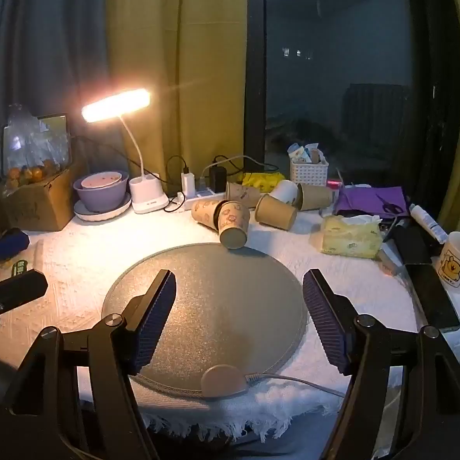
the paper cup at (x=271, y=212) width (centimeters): 5.7
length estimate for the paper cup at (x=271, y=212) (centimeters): 8.9
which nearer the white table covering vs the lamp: white table covering
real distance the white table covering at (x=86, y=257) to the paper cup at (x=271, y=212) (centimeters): 41.0
